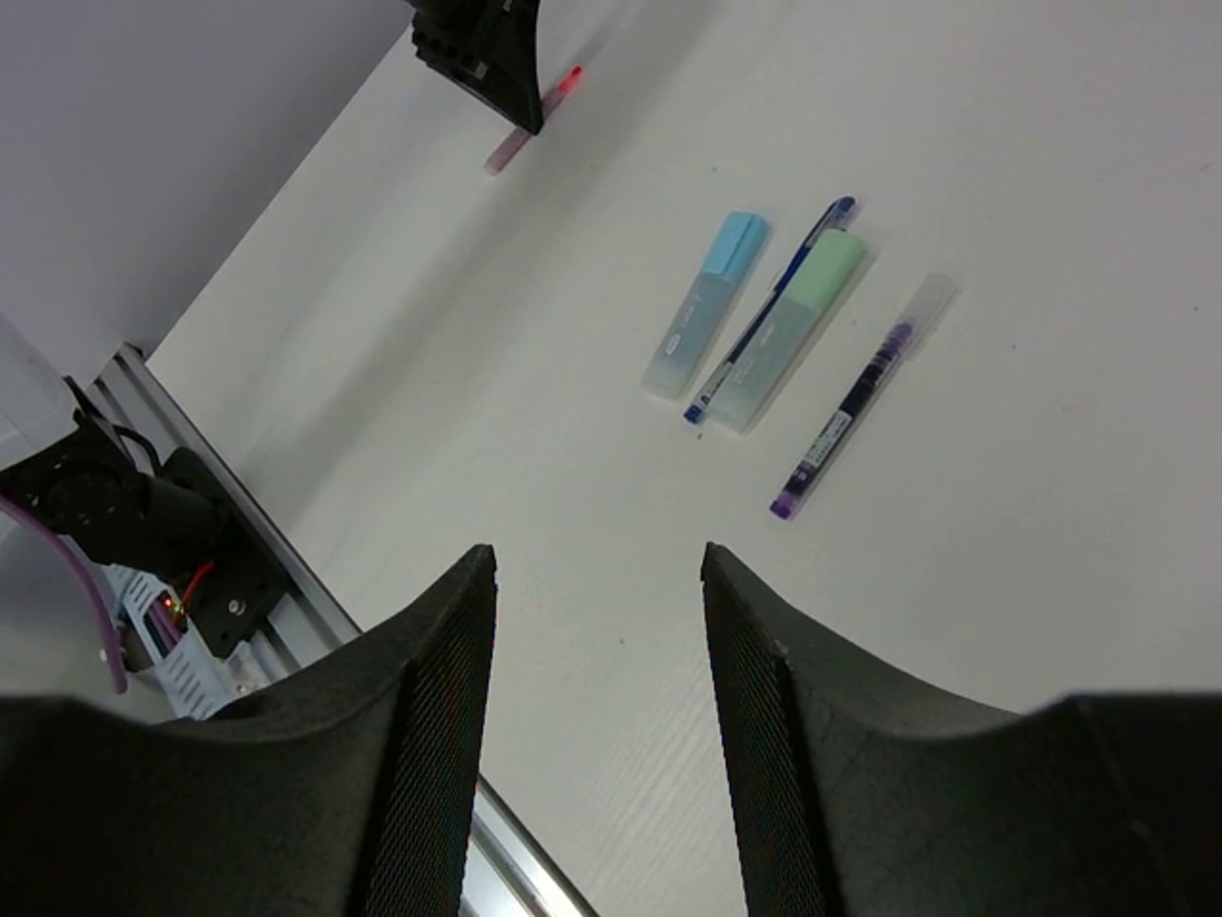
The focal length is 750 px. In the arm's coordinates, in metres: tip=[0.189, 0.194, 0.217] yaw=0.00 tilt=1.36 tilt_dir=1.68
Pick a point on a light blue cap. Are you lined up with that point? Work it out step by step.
Light blue cap: pixel (745, 230)
Spot straight below the gripper: (820, 706)
Offset right in the picture ≈ -0.003 m
Offset up in the picture ≈ 0.253 m
Picture right, in the arm's axes = (cos(yaw), sin(yaw)) = (cos(0.00), sin(0.00)) = (1.000, 0.000)
Picture up, in the arm's axes = (-sin(yaw), cos(yaw)) = (0.000, 1.000)
Move = offset right × picture right + offset up × picture up = -0.003 × (1.000, 0.000) + 0.253 × (0.000, 1.000) = (-0.003, 0.253) m
Target = tip + move = (0.189, 0.194) + (-0.003, 0.253) = (0.186, 0.447) m
Length of the move = √((-0.003)² + 0.253²) = 0.253 m
Lined up (within 0.02 m)? 0.253 ≥ 0.02, so no
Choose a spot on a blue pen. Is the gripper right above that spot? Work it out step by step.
Blue pen: pixel (837, 214)
Spot straight below the gripper: (820, 706)
Offset right in the picture ≈ 0.046 m
Offset up in the picture ≈ 0.251 m
Picture right, in the arm's axes = (cos(yaw), sin(yaw)) = (cos(0.00), sin(0.00)) = (1.000, 0.000)
Picture up, in the arm's axes = (-sin(yaw), cos(yaw)) = (0.000, 1.000)
Move = offset right × picture right + offset up × picture up = 0.046 × (1.000, 0.000) + 0.251 × (0.000, 1.000) = (0.046, 0.251) m
Target = tip + move = (0.189, 0.194) + (0.046, 0.251) = (0.235, 0.445) m
Length of the move = √(0.046² + 0.251²) = 0.255 m
Lined up (within 0.02 m)? 0.255 ≥ 0.02, so no
